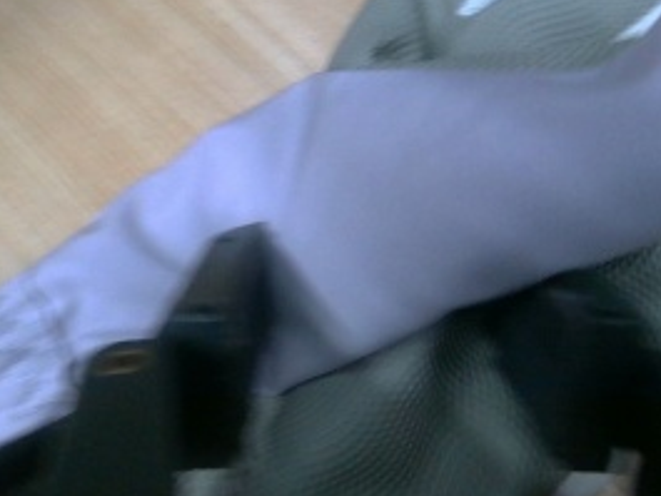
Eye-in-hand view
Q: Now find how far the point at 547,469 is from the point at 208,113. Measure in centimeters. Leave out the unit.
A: 11.1
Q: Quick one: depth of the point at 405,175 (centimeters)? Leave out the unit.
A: 8.9
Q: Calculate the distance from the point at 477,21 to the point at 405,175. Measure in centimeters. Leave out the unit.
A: 6.0
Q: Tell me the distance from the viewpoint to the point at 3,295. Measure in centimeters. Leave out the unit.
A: 11.4
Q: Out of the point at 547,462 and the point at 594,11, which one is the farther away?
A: point at 594,11
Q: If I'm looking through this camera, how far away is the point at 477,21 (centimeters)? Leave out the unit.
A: 12.6
